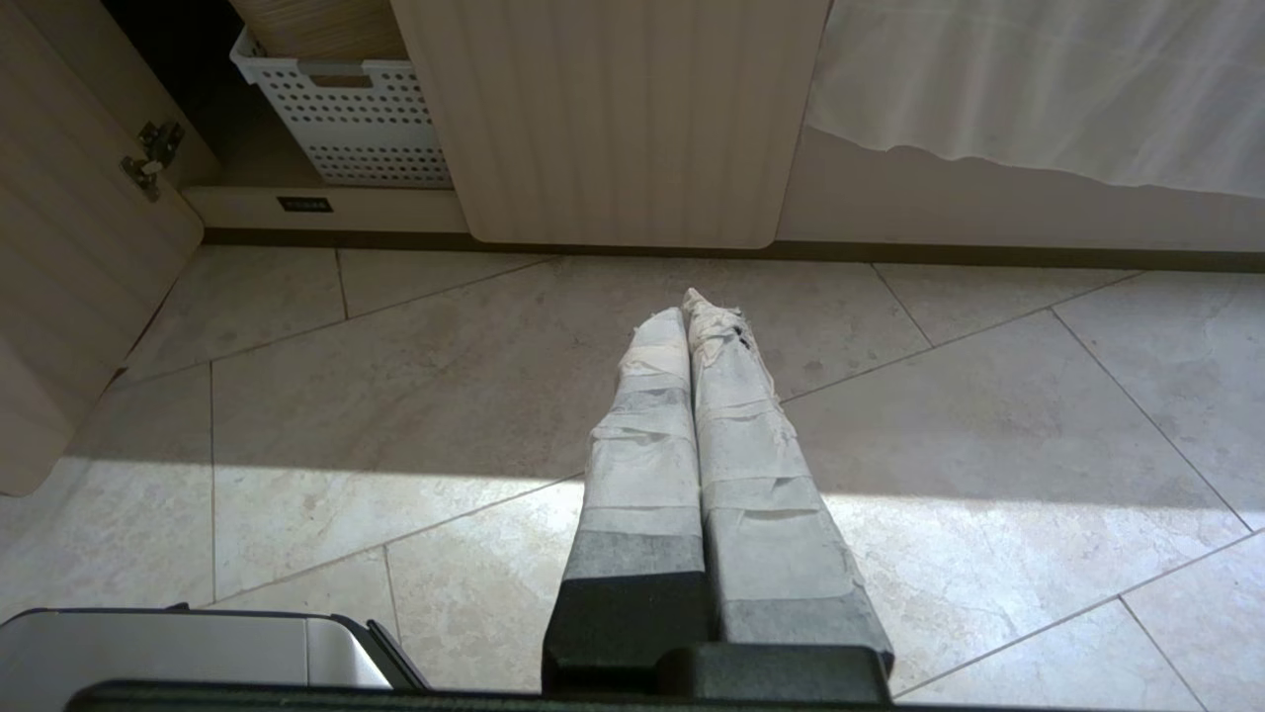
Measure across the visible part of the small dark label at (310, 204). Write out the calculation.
Actual span ≈ 7.2 cm
Opposite edges: (280, 203), (330, 205)
Apparent span = √((330 - 280)² + (205 - 203)²) = 50 px
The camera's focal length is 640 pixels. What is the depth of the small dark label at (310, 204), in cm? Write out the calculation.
Distance = focal length · actual span / apparent span = 640 · 7.2 / 50 = 92.2 cm
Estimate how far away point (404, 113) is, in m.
0.811
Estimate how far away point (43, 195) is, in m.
0.698
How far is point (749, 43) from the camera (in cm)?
61.5
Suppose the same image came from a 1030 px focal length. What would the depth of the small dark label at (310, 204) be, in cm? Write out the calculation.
Distance = focal length · actual span / apparent span = 1030 · 7.2 / 50 = 148.3 cm
